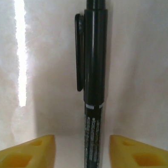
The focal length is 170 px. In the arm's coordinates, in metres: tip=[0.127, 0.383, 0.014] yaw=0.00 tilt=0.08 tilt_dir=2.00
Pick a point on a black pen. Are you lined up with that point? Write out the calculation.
Black pen: at (94, 83)
Spot straight below the gripper: (83, 143)
Gap right in the image ≈ 0.005 m
Gap up in the image ≈ 0.037 m
Image right, in the arm's axes = (cos(yaw), sin(yaw)) = (cos(0.00), sin(0.00)) = (1.000, 0.000)
Image up, in the arm's axes = (-sin(yaw), cos(yaw)) = (0.000, 1.000)
Move = gap right × image right + gap up × image up = 0.005 × (1.000, 0.000) + 0.037 × (0.000, 1.000) = (0.005, 0.037) m
Target = tip + move = (0.127, 0.383) + (0.005, 0.037) = (0.132, 0.420) m
Distance to move = √(0.005² + 0.037²) = 0.037 m
Lined up (within 0.02 m)? 0.037 ≥ 0.02, so no
